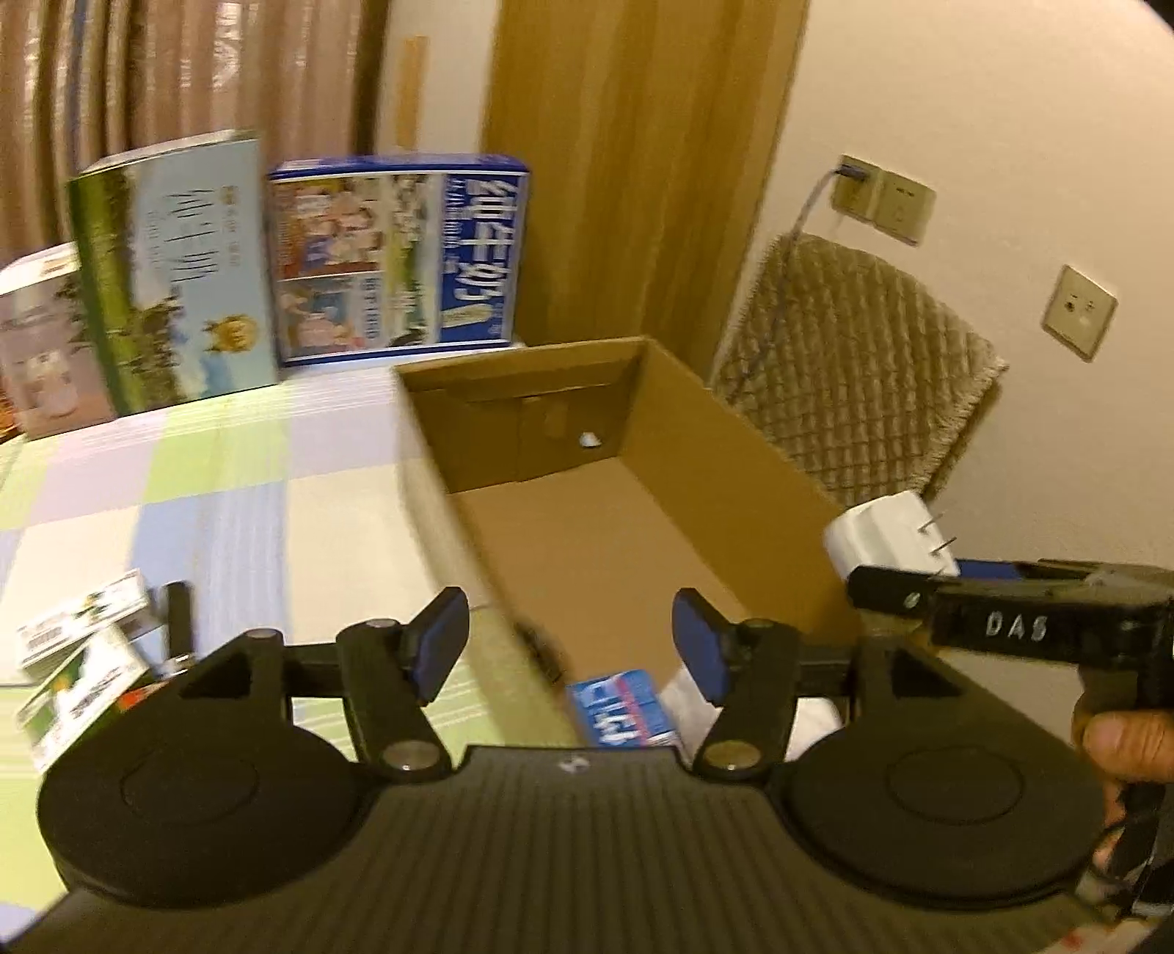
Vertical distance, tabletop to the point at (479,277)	9.6 cm.
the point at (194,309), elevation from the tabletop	10.7 cm.
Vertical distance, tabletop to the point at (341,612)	0.0 cm.
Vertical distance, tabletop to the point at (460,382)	11.3 cm.
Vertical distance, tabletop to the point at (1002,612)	23.6 cm.
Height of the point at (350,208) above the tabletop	18.1 cm.
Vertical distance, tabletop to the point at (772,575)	5.5 cm.
